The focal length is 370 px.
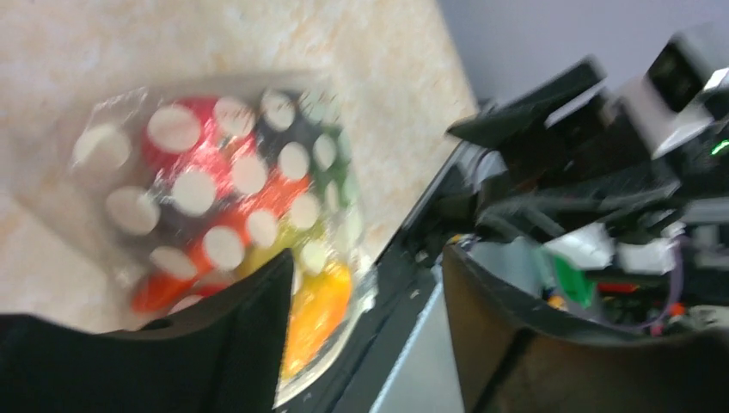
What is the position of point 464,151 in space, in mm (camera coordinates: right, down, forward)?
(162, -94, 641)

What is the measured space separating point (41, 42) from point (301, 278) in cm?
24.2

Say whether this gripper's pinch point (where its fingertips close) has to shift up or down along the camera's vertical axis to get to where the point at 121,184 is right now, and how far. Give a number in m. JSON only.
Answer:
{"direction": "up", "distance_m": 0.032}

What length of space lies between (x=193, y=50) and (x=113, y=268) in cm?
18.9

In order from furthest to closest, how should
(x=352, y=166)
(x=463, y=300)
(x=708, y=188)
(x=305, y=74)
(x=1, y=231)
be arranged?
1. (x=352, y=166)
2. (x=305, y=74)
3. (x=708, y=188)
4. (x=1, y=231)
5. (x=463, y=300)

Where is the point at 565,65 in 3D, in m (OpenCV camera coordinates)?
(0.331, -0.239, 0.626)

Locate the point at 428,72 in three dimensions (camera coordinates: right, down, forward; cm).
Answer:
(9.1, -21.0, 58.3)

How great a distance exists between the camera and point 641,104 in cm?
26.1

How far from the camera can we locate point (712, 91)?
228 mm

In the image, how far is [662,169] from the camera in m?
0.237

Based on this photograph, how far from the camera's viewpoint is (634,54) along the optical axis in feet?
1.853

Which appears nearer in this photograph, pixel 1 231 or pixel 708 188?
pixel 1 231

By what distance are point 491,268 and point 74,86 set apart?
638mm

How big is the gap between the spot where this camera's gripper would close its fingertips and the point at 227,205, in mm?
144

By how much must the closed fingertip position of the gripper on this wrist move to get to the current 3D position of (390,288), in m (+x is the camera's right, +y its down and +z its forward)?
(0.026, 0.086, 0.331)

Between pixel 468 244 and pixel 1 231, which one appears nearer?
pixel 1 231

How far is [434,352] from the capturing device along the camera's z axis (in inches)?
21.29

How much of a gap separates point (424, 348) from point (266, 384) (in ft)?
1.494

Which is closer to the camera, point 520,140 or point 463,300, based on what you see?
point 463,300

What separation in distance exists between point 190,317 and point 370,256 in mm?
384

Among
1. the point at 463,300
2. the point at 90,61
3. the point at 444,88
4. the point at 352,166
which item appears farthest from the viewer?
the point at 444,88

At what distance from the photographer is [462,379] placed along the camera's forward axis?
0.388 feet

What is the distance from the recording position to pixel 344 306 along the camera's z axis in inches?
14.13

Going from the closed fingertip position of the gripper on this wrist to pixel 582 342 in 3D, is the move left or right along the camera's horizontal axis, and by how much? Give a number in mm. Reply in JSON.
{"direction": "right", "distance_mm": 31}

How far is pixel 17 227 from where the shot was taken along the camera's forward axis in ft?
0.755

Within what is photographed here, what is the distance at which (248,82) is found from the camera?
0.352 metres

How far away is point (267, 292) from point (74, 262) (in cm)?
22.3
